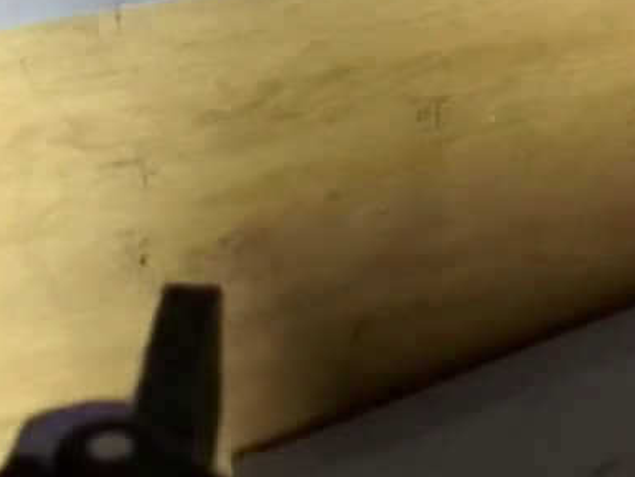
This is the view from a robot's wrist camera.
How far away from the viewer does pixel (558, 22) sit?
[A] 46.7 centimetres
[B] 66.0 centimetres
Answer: [A] 46.7 centimetres
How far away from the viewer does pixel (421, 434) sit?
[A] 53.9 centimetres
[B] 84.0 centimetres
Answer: [A] 53.9 centimetres
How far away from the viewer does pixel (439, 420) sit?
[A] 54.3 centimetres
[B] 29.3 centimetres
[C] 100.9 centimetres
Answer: [A] 54.3 centimetres
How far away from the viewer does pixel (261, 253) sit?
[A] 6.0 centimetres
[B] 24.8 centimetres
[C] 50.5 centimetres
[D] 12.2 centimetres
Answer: [C] 50.5 centimetres
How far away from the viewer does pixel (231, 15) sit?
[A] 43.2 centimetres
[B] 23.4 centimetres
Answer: [A] 43.2 centimetres
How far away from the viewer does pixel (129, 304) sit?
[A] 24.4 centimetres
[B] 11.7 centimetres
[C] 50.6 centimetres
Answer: [C] 50.6 centimetres
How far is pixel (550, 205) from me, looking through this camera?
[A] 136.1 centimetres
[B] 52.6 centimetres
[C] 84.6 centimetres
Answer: [B] 52.6 centimetres
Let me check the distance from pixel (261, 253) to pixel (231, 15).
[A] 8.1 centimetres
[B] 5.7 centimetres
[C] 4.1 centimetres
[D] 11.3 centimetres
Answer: [D] 11.3 centimetres
